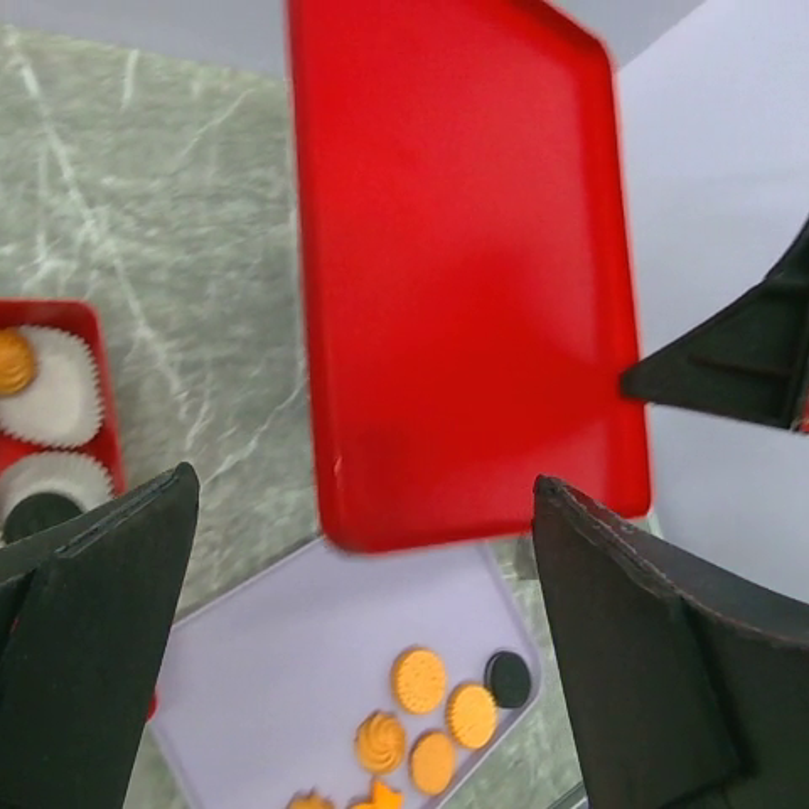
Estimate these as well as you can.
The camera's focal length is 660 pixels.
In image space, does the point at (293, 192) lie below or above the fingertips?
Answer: Above
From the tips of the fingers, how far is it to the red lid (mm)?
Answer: Around 139mm
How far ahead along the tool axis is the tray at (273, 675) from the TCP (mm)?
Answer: Around 66mm
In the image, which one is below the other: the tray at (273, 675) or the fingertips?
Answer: The tray at (273, 675)
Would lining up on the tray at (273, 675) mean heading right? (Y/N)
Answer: N
